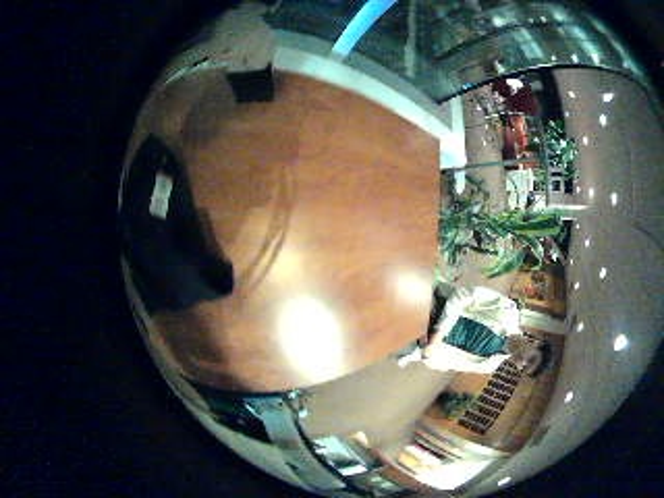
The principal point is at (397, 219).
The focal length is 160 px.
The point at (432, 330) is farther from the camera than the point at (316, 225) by 46.3 cm.
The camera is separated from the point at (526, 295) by 462.8 cm.
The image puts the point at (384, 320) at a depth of 32.5 cm.
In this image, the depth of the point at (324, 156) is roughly 23.1 cm.
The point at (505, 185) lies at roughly 335.8 cm from the camera.
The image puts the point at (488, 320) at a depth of 67.0 cm.
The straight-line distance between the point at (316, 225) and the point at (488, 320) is 92.9 cm.
